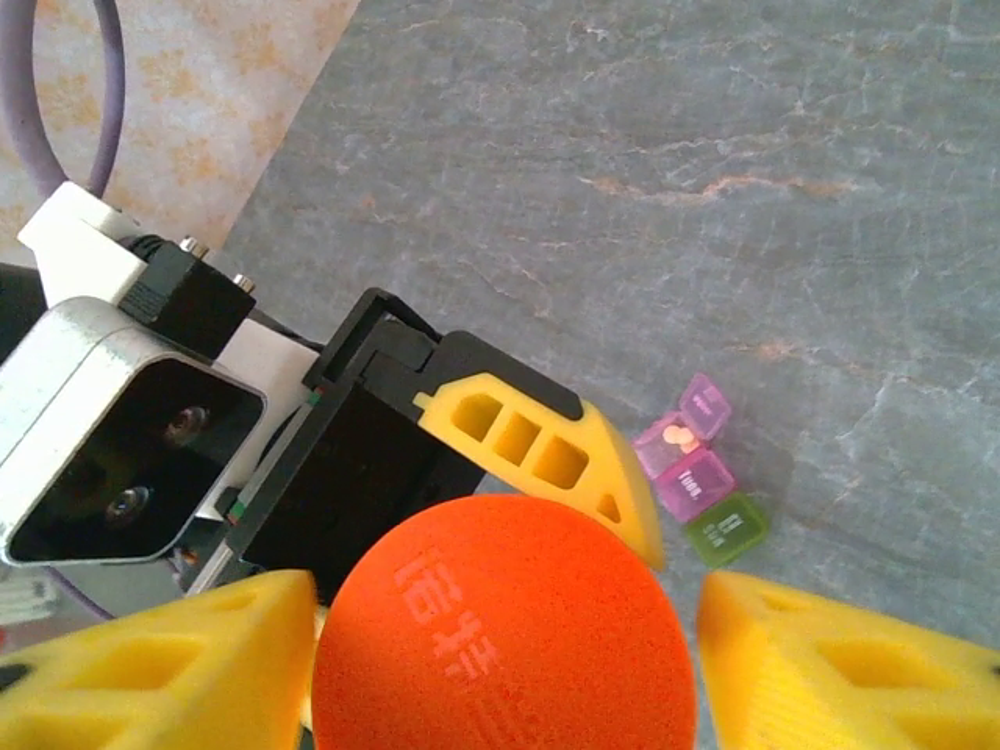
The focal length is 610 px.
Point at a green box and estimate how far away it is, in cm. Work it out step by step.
Pixel: (730, 527)
Endpoints: (697, 550), (758, 508)
Span in pixels = √((758 − 697)² + (550 − 508)²) = 74 px
Actual span ≈ 4.0 cm
Distance = focal length × actual span ÷ span in pixels = 610 × 4.0 ÷ 74 = 33.0 cm
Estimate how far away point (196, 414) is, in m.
0.116
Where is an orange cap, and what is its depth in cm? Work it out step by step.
Pixel: (497, 624)
Endpoints: (327, 622), (678, 622)
Span in pixels = 678 − 327 = 351 px
Actual span ≈ 4.6 cm
Distance = focal length × actual span ÷ span in pixels = 610 × 4.6 ÷ 351 = 8.0 cm
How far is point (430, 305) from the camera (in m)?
0.503
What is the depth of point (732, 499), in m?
0.334
